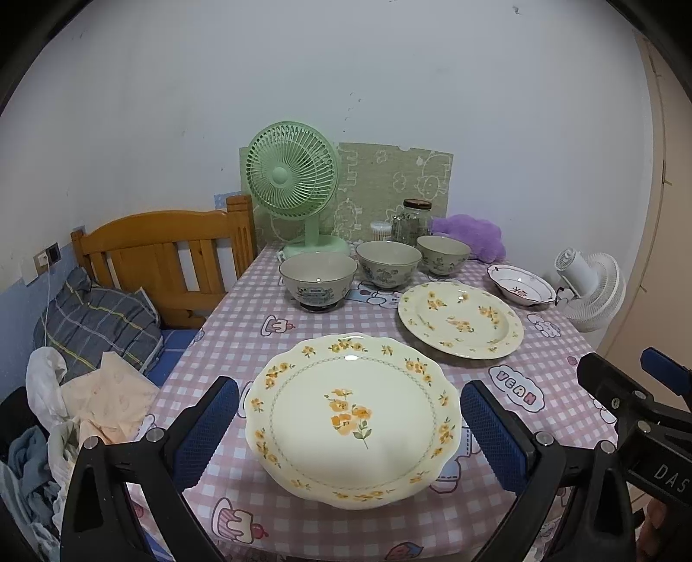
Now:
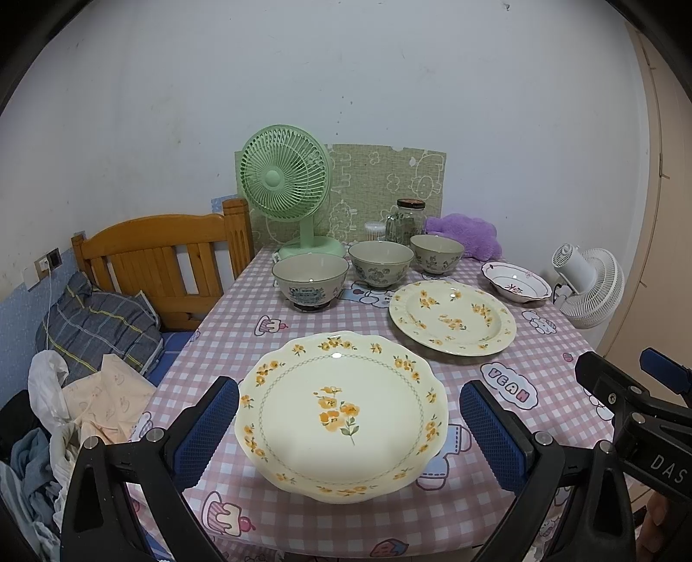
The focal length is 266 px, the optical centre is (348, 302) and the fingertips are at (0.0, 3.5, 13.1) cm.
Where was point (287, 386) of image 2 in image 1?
[297, 389]
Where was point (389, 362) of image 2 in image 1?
[400, 364]
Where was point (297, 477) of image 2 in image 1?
[312, 482]
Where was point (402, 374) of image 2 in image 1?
[413, 377]
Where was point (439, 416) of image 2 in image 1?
[452, 419]
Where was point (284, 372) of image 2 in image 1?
[294, 373]
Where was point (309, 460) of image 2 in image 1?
[322, 464]
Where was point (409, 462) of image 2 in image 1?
[424, 465]
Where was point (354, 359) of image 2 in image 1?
[364, 362]
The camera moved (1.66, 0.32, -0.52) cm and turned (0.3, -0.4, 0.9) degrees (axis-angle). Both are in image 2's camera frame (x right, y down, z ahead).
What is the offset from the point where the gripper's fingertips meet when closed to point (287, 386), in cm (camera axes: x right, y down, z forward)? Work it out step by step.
In image 1: (297, 389)
Lens distortion: too large to triangulate
Depth ≈ 28.7 cm
Right of the camera ≈ -7.0 cm
Down from the camera ≈ 9.7 cm
Offset = (right, down, depth) - fingertips = (-7.0, 9.7, 28.7) - (0.0, 3.5, 13.1) = (-7.0, 6.2, 15.6) cm
Between the fingers? no
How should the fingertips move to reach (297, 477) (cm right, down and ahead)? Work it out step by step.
In image 1: (312, 482)
Lens distortion: too large to triangulate
Depth ≈ 18.9 cm
Right of the camera ≈ -4.4 cm
Down from the camera ≈ 14.9 cm
Offset = (right, down, depth) - fingertips = (-4.4, 14.9, 18.9) - (0.0, 3.5, 13.1) = (-4.4, 11.4, 5.8) cm
Between the fingers? no
